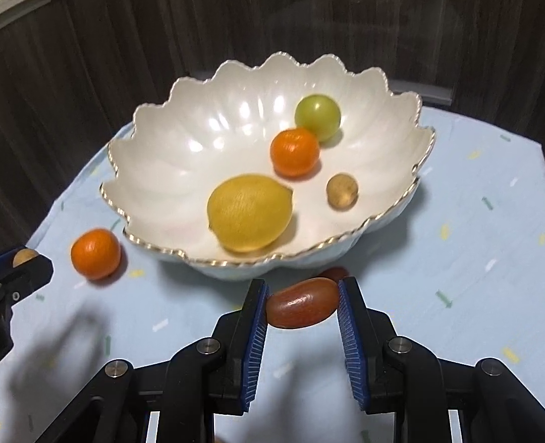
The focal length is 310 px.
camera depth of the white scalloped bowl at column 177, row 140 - 32 centimeters
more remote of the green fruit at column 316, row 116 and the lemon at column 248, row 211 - the green fruit
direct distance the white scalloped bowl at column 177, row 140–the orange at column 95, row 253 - 16 centimeters
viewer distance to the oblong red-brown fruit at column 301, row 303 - 11 centimeters
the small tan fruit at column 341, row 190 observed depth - 24 centimeters
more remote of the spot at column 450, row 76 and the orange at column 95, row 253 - the spot at column 450, row 76
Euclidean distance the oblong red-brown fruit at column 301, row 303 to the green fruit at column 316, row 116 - 22 centimeters
